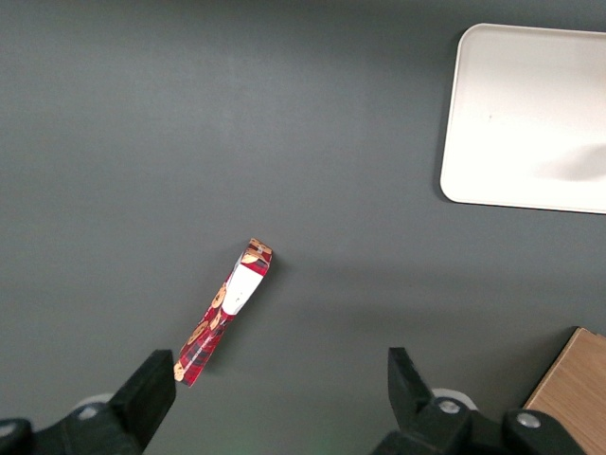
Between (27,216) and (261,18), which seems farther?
(27,216)

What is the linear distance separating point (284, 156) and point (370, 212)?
0.166m

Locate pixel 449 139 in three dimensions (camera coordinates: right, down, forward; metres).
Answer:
(0.227, -0.146, 0.578)

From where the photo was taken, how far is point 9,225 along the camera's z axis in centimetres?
61.0

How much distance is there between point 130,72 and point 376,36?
0.383 meters

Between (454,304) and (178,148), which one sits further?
(454,304)

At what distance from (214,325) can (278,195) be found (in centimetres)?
22.5

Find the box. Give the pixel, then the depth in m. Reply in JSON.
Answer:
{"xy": [226, 310], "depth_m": 0.536}

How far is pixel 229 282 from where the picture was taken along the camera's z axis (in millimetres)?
564

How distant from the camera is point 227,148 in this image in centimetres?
58.5

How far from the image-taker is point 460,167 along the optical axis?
1.920 feet

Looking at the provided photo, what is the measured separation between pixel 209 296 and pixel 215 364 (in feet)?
0.417

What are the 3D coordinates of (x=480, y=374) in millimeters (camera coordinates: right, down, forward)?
(312, 254, 650)

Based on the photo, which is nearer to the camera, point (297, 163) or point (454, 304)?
point (297, 163)

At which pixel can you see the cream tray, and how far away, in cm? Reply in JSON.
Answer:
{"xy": [529, 114], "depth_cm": 57.1}

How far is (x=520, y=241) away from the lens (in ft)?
1.995

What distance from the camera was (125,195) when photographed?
59.9 centimetres

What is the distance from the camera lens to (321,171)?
1.937ft

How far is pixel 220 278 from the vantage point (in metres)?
0.623
